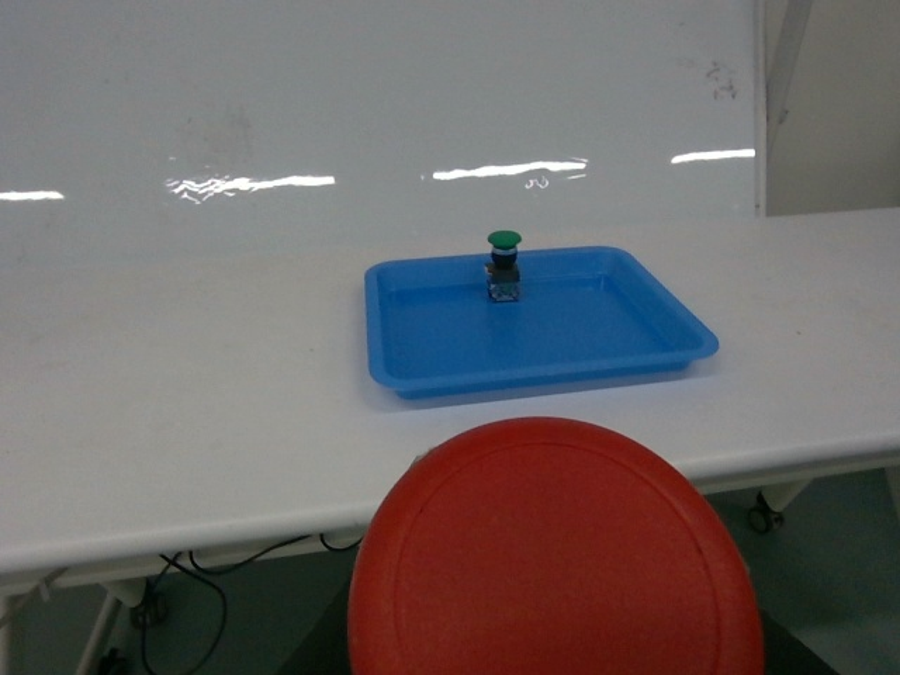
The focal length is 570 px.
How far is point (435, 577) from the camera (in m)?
0.075
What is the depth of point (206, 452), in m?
0.466
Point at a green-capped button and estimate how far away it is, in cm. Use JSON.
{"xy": [504, 239], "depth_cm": 62.5}
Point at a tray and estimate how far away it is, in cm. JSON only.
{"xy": [592, 315], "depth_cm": 63.5}
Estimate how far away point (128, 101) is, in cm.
75.9
